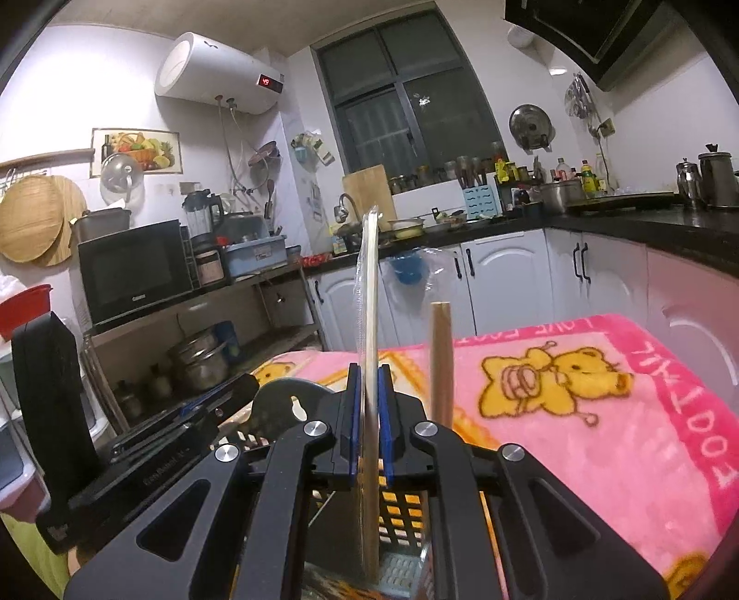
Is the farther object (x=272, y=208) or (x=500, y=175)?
(x=272, y=208)

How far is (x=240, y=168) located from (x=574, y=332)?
1.950 metres

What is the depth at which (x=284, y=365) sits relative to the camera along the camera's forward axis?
2.007 ft

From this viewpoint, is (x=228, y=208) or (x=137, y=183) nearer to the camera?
(x=137, y=183)

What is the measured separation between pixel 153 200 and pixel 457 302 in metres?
1.615

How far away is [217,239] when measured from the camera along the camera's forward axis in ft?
3.590

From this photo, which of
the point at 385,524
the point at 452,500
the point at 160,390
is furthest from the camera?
the point at 160,390

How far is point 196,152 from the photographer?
1.282 meters

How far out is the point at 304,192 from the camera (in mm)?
1818

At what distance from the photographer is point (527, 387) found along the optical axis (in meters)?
0.308

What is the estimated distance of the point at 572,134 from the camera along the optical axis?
1.189 metres

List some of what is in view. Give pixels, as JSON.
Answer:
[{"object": "wrapped chopsticks", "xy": [370, 296]}, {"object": "pink blanket", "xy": [601, 416]}]

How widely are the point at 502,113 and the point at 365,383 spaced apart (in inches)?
78.76

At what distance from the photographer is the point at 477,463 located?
0.217 ft

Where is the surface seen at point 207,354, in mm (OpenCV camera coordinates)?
(-589, 189, 919)

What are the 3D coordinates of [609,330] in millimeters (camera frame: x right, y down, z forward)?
(415, 46, 349)

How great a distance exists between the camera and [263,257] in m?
1.347

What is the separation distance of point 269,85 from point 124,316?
1653 mm
